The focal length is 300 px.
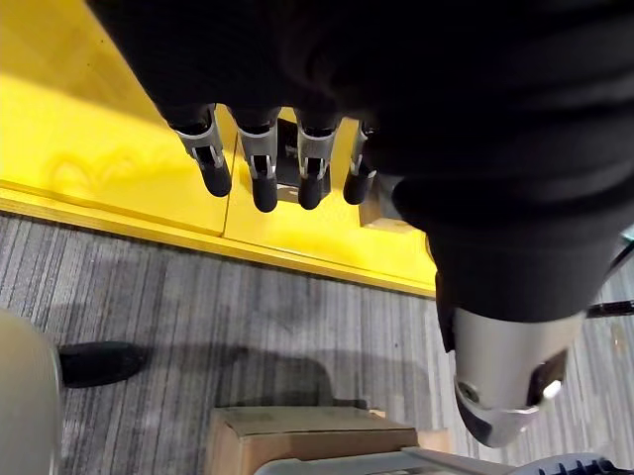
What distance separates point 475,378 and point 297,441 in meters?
0.405

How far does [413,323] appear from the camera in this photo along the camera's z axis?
0.793 meters

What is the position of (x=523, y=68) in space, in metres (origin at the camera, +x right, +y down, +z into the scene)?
(0.029, -0.026, 0.043)

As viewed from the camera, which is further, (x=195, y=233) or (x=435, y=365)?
(x=435, y=365)

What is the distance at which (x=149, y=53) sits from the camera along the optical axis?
68 mm

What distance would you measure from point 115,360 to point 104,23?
21.35 inches

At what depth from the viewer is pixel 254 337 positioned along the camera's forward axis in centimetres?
59.1

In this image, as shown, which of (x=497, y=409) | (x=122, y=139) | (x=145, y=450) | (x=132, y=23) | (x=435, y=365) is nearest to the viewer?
(x=132, y=23)

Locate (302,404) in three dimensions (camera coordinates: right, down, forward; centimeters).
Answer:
(-4.0, 31.4, 60.6)

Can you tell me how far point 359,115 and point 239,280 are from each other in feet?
1.884

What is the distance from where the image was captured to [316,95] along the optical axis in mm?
79

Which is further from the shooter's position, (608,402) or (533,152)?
(608,402)

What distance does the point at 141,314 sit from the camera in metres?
0.515

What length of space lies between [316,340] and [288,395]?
119 mm

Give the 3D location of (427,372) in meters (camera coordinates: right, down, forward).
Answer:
(0.272, 0.320, 0.773)

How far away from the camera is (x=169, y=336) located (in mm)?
527

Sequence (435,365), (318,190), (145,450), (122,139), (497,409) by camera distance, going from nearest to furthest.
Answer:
(497,409) < (318,190) < (122,139) < (145,450) < (435,365)

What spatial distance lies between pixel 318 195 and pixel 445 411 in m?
0.803

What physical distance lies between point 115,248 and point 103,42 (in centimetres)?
31.0

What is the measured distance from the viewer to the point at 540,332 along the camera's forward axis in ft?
0.240

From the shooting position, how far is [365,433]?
0.469 metres

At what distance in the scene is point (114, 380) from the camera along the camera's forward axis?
1.550 feet

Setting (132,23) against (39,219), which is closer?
(132,23)
